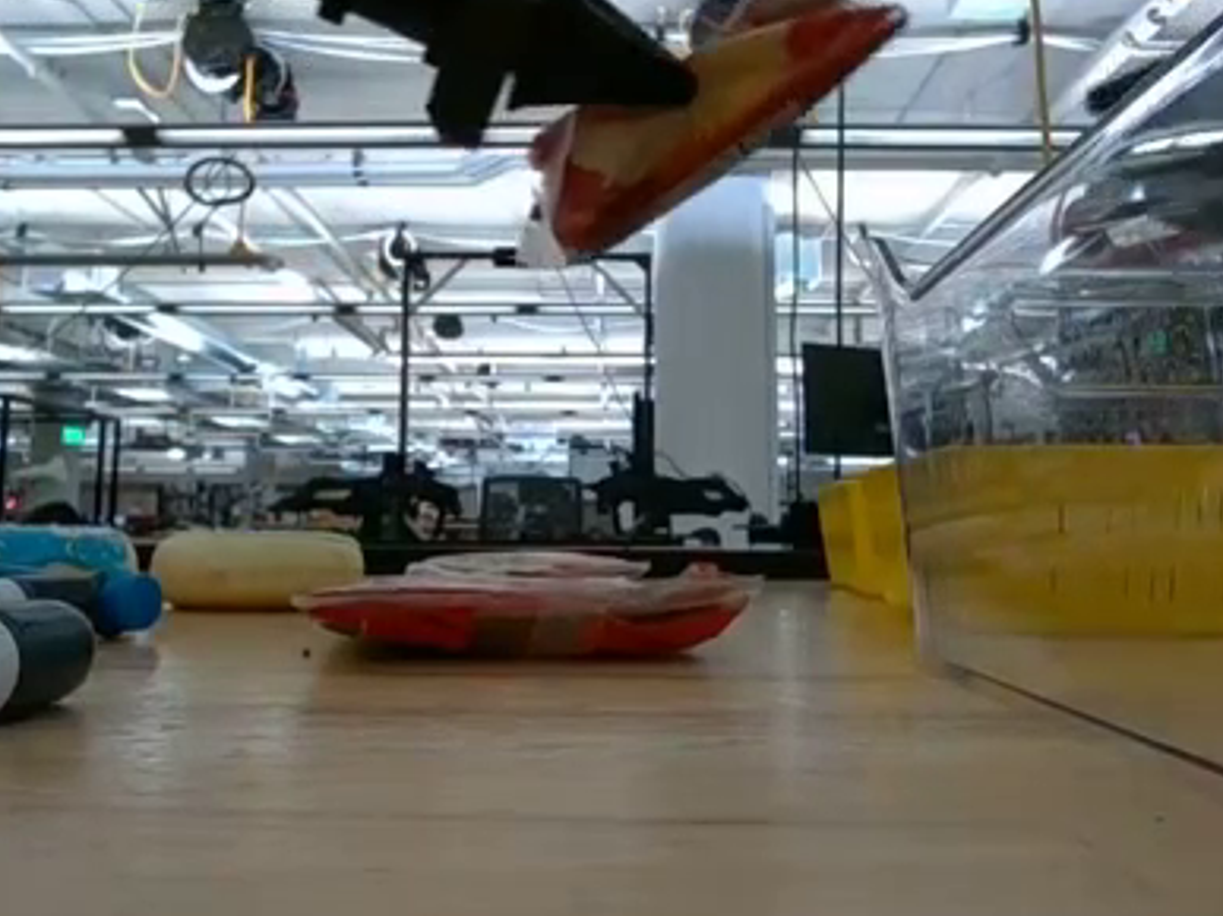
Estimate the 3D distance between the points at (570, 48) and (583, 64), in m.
0.008
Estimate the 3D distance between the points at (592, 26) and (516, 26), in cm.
8.1
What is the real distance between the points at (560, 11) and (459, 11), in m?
0.063
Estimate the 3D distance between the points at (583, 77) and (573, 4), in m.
0.030
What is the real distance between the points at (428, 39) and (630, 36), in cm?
7.8
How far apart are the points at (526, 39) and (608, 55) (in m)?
0.090
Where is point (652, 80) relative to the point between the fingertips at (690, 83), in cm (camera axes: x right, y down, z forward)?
-1.6, 0.2, -1.0
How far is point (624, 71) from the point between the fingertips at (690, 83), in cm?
3.2
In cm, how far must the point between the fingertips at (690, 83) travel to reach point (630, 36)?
3.8
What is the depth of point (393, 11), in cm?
38.4
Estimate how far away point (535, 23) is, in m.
0.320
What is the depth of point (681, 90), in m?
0.424
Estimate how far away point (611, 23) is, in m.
0.396
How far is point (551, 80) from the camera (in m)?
0.405
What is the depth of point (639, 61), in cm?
41.0
